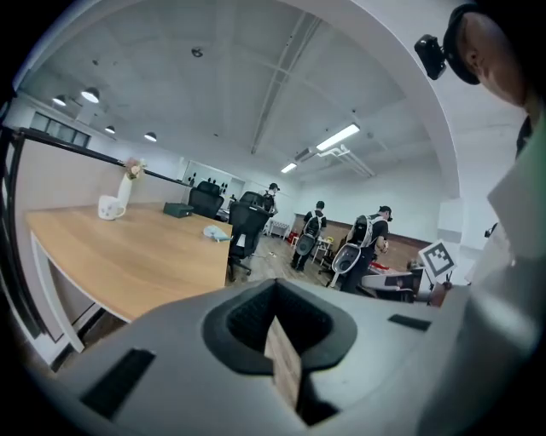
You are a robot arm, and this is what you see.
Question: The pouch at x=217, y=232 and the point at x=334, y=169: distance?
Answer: Around 427.4 centimeters.

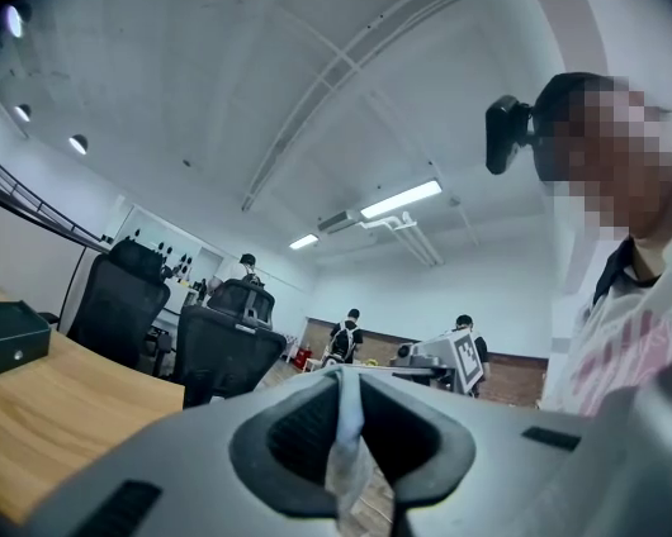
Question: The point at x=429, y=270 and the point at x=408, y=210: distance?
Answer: Around 110.1 centimeters.

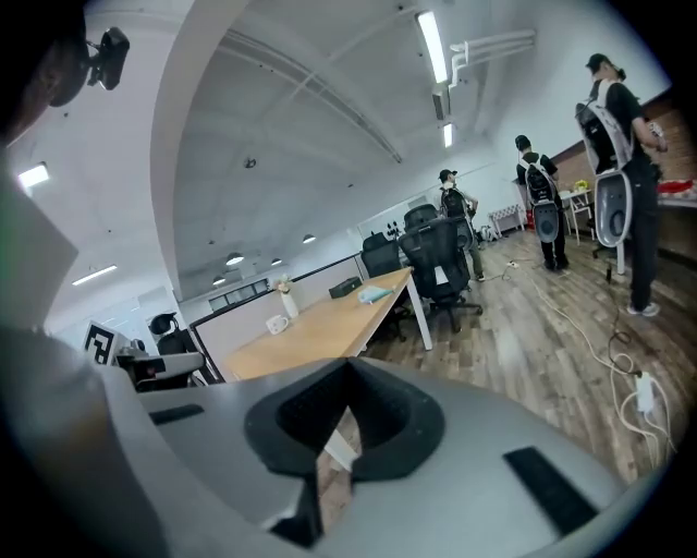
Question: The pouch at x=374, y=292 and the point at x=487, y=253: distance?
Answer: Around 363.7 centimeters.

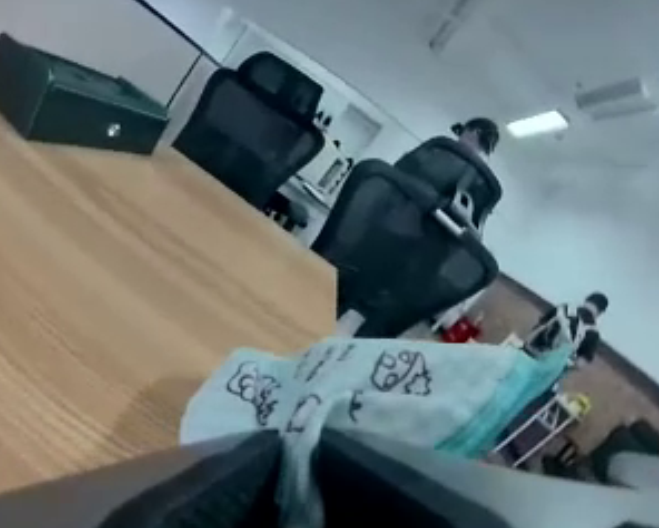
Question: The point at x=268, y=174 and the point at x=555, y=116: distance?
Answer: Around 334.5 centimeters.

